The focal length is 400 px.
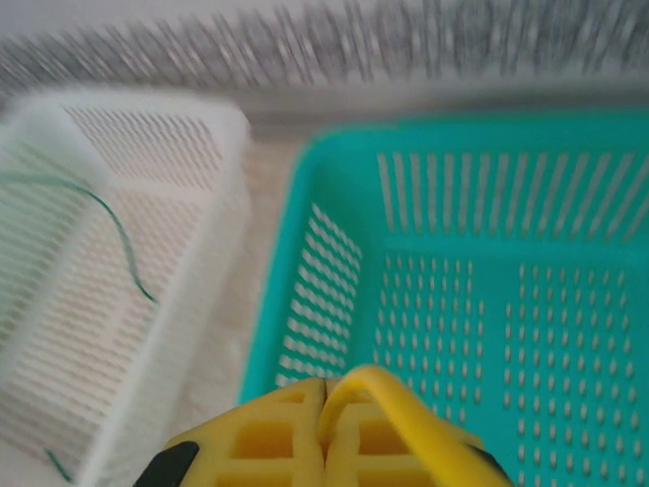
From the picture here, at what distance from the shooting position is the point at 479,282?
296 mm

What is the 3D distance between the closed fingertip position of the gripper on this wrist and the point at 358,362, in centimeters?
21.0

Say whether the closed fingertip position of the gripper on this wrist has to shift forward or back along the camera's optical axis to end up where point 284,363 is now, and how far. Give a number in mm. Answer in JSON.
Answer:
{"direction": "forward", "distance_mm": 128}

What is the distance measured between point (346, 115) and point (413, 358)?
0.253 m

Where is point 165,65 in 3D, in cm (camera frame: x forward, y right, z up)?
(40.7, -16.4, 18.8)

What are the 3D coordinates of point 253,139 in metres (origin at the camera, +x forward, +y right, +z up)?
(0.416, -0.075, 0.113)

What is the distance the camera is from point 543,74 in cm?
32.4

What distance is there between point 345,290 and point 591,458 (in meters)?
0.182

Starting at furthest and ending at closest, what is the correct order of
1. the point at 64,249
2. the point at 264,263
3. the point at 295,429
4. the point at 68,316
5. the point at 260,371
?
the point at 64,249 → the point at 68,316 → the point at 264,263 → the point at 260,371 → the point at 295,429

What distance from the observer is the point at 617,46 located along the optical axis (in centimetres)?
28.9

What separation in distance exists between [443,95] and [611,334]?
0.776 feet

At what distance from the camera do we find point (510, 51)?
0.311m

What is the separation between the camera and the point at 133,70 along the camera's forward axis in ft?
1.393

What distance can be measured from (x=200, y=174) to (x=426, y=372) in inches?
10.18

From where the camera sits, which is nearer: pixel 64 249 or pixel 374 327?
pixel 374 327

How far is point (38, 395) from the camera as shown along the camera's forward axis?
0.354 m

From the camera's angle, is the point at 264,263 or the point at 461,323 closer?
the point at 461,323

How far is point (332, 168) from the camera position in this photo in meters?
0.258

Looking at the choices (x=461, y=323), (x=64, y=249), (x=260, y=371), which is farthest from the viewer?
(x=64, y=249)

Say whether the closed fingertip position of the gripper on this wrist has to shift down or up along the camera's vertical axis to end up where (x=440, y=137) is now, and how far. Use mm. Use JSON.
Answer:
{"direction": "up", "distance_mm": 101}

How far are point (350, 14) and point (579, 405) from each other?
12.66 inches

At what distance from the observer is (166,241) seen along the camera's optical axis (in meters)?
0.383

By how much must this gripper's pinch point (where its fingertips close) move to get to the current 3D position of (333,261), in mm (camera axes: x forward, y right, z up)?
(183, 5, 26)

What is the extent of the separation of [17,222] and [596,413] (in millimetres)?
491

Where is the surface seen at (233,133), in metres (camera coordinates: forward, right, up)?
(0.280, -0.064, 0.080)

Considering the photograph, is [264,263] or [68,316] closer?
[264,263]

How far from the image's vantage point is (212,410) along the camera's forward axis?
0.313 meters
